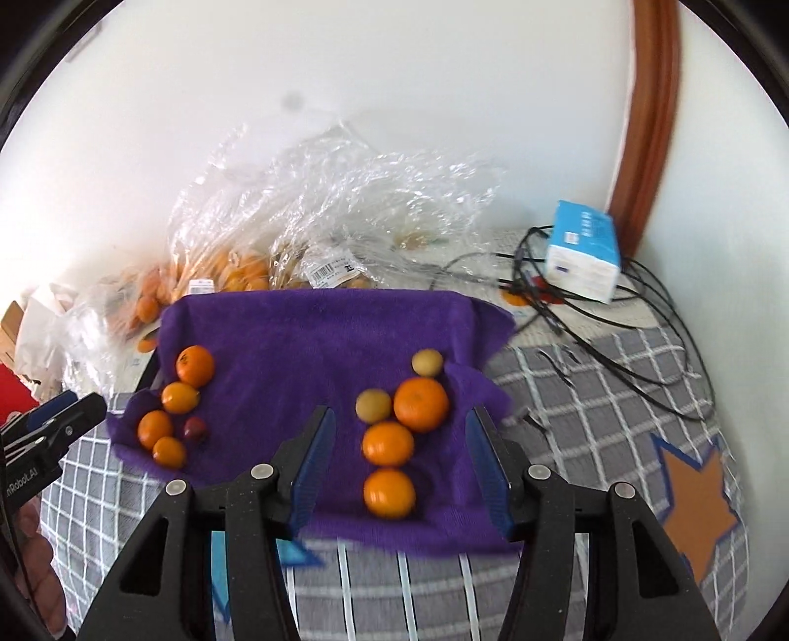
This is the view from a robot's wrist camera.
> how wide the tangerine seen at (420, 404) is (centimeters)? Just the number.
4.2
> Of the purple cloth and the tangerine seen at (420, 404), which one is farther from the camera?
purple cloth
